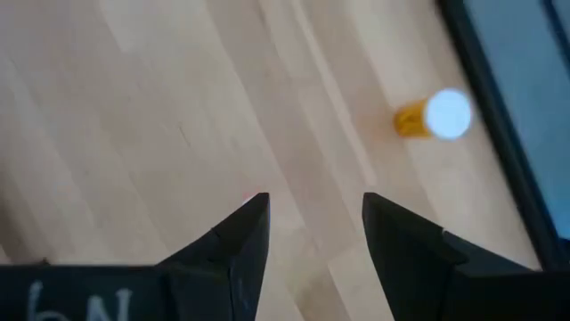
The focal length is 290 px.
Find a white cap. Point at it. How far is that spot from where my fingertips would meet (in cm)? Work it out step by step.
Where the fingertips would meet: pixel (313, 206), depth: about 10.9 cm
White cap: pixel (448, 106), depth: about 26.2 cm
Forward = object depth - fingertip depth = 26.2 - 10.9 = 15.3 cm
Right of the fingertips: about 14.0 cm
Down from the fingertips: about -6.6 cm
Distance = sqrt(forward^2 + right^2 + down^2) = sqrt(15.3^2 + 14.0^2 + (-6.6)^2) = 21.8 cm
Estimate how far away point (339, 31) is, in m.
0.31
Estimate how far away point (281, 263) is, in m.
0.31
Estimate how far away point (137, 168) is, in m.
0.28
